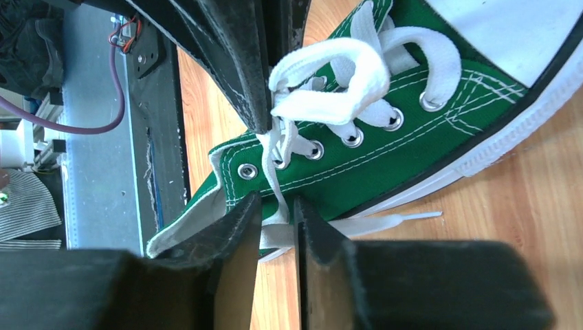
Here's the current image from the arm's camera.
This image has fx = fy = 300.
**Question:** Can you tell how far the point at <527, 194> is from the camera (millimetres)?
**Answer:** approximately 123 millimetres

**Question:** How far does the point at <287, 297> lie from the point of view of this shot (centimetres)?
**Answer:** approximately 21.7 centimetres

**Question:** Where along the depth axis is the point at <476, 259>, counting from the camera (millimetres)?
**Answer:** approximately 33 millimetres

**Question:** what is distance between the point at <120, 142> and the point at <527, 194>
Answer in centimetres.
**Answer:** approximately 46.9 centimetres

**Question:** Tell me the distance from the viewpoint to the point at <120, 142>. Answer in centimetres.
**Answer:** approximately 43.3 centimetres

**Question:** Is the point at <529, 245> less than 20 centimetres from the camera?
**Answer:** yes

